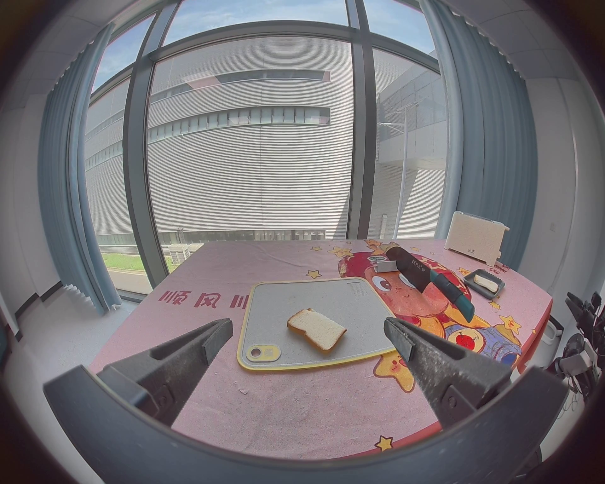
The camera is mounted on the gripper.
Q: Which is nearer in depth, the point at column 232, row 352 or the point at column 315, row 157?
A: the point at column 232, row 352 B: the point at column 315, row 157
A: A
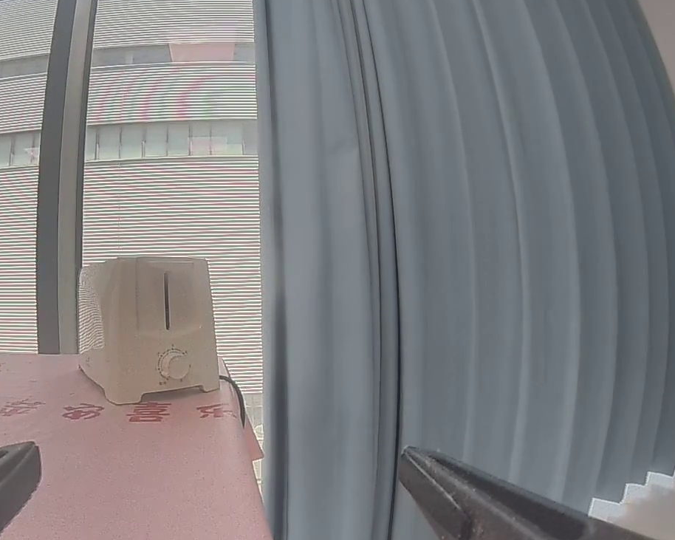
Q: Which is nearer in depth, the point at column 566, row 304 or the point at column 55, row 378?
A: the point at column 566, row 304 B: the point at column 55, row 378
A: B
